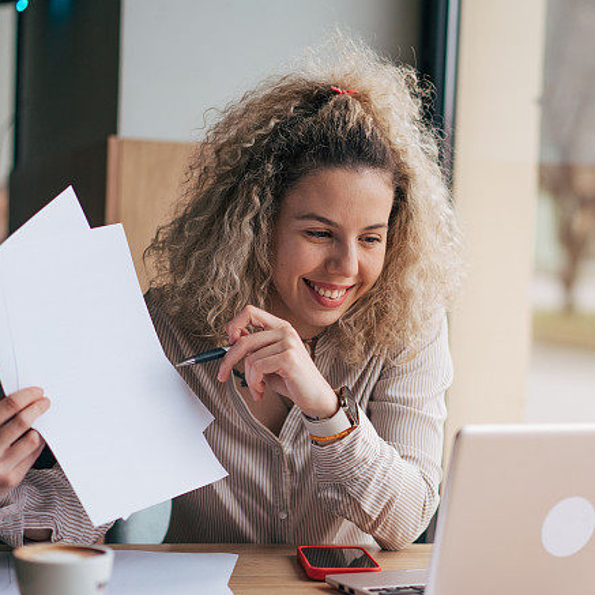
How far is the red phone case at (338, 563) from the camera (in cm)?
126.3
